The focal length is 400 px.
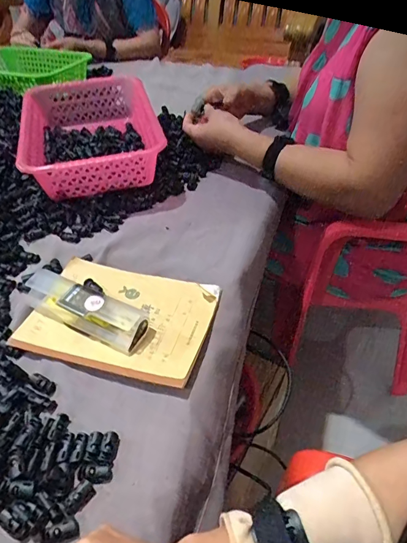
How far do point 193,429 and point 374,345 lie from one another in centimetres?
83.3

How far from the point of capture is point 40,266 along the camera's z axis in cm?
54.1

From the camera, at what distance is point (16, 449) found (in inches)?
13.65

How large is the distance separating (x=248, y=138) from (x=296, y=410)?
65.1 cm

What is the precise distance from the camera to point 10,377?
411 millimetres

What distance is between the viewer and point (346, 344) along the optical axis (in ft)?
3.547

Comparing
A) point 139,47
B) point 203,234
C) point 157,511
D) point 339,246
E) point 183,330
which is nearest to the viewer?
point 157,511

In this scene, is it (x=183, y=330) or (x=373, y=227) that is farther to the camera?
(x=373, y=227)

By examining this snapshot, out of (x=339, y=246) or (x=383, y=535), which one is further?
(x=339, y=246)

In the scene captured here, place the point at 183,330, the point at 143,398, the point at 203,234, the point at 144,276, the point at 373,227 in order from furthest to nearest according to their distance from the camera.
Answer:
the point at 373,227 > the point at 203,234 > the point at 144,276 > the point at 183,330 > the point at 143,398

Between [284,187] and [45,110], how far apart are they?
46.5 centimetres

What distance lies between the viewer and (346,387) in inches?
38.21

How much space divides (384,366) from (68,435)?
0.942 meters

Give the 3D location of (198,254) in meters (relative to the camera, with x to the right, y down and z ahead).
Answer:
(-0.006, -0.024, 0.538)

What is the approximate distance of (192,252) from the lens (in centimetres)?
54.0

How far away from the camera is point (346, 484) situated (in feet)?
0.970

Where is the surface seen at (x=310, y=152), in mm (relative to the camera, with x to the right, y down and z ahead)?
(161, -179, 597)

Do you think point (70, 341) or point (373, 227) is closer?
point (70, 341)

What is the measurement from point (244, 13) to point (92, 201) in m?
1.445

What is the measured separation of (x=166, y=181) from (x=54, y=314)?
29.5cm

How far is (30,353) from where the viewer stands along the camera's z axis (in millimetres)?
435

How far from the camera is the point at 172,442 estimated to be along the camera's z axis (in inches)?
14.59

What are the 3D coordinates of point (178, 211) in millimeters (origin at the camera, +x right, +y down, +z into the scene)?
(-38, -92, 612)
